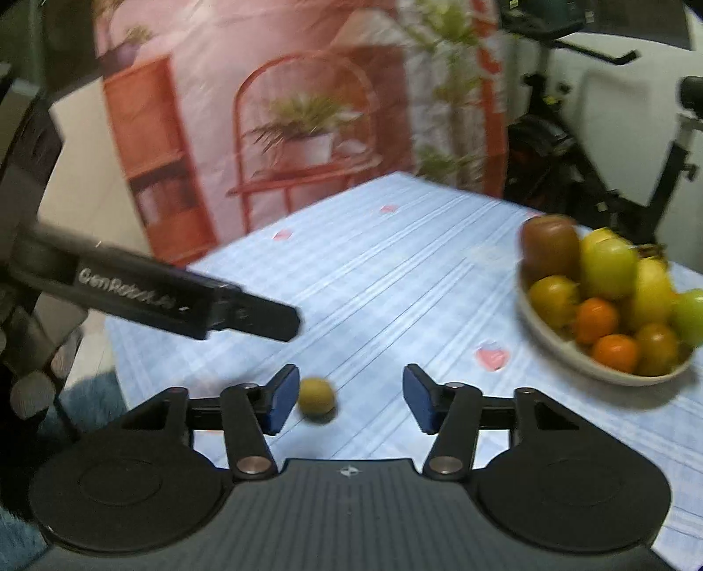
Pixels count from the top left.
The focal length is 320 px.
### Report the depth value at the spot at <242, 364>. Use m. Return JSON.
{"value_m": 0.248}

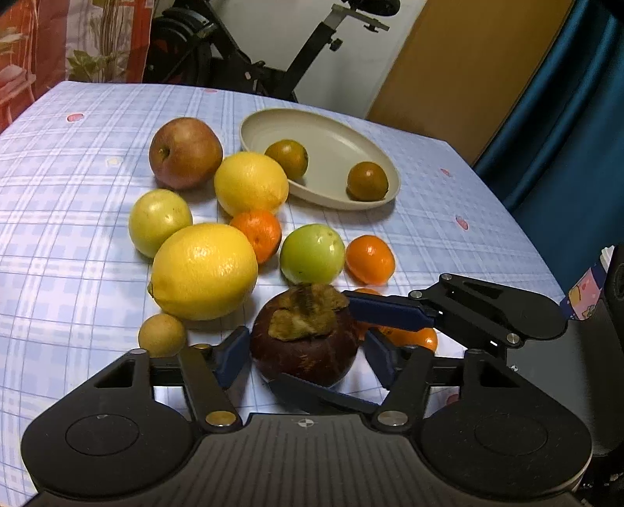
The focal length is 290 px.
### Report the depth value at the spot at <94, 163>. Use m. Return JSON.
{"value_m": 0.222}

